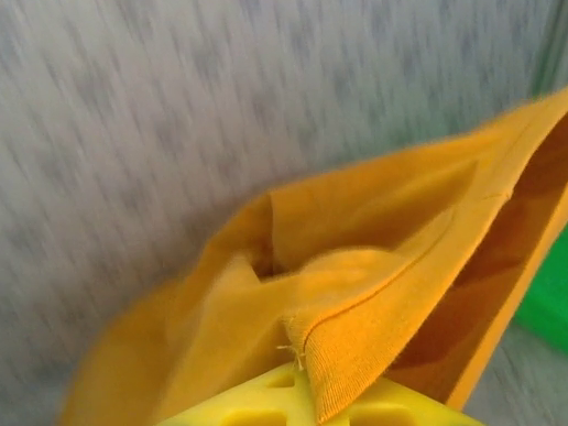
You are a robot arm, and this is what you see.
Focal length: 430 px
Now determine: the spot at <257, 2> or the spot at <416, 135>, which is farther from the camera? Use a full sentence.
Checking the spot at <257, 2> against the spot at <416, 135>, the farther from the camera turns out to be the spot at <416, 135>.
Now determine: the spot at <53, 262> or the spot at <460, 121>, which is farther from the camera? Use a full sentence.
Checking the spot at <53, 262> against the spot at <460, 121>, the farther from the camera turns out to be the spot at <460, 121>.
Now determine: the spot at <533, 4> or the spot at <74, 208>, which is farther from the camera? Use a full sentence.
Checking the spot at <533, 4> against the spot at <74, 208>, the farther from the camera turns out to be the spot at <533, 4>.
